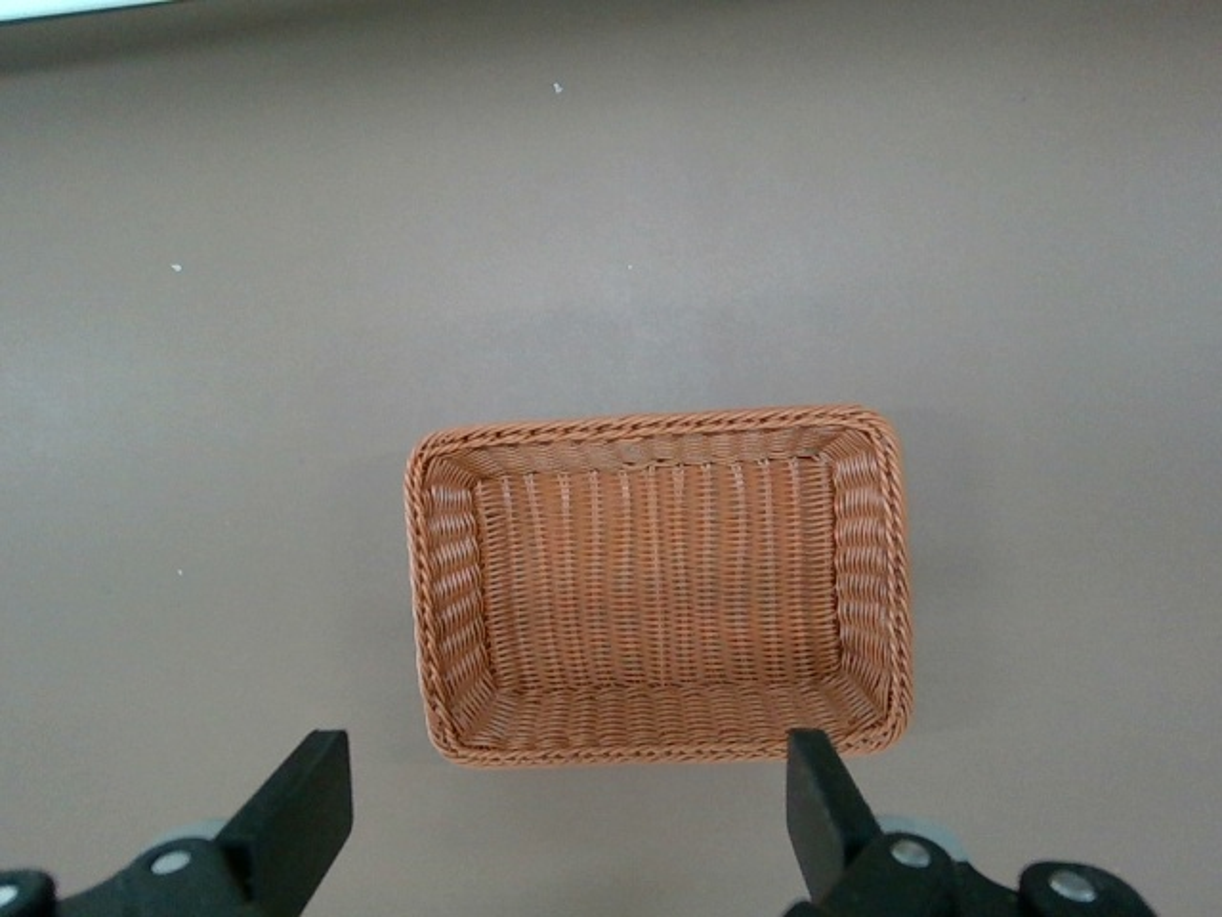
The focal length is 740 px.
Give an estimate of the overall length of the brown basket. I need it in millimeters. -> ~342 mm
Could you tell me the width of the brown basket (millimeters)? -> ~242 mm
